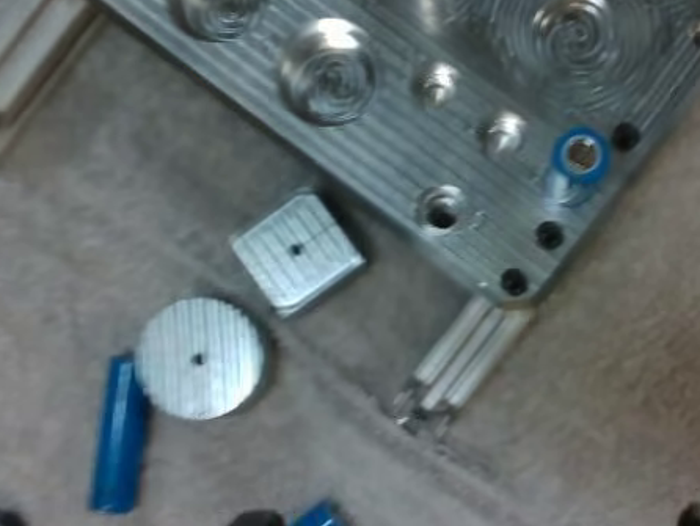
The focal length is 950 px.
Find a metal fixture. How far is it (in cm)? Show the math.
Location: (298, 255)
Edge pixels: (255, 282), (338, 225)
Size in the image = sqrt((338 - 255)**2 + (282 - 225)**2) = 101 px
Actual size ~ 4.0 cm
Depth = focal length * actual size / size in the image = 950 * 4.0 / 101 = 37.6 cm
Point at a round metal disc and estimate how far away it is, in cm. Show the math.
Location: (201, 350)
Edge pixels: (137, 358), (264, 358)
Size in the image = 264 - 137 = 127 px
Actual size ~ 5.1 cm
Depth = focal length * actual size / size in the image = 950 * 5.1 / 127 = 38.1 cm
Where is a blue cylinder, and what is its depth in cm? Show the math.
Location: (124, 413)
Edge pixels: (112, 512), (131, 358)
Size in the image = sqrt((131 - 112)**2 + (512 - 358)**2) = 155 px
Actual size ~ 6.3 cm
Depth = focal length * actual size / size in the image = 950 * 6.3 / 155 = 38.6 cm
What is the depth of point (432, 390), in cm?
38.4
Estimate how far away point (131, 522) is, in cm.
40.8
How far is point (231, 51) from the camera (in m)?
0.358
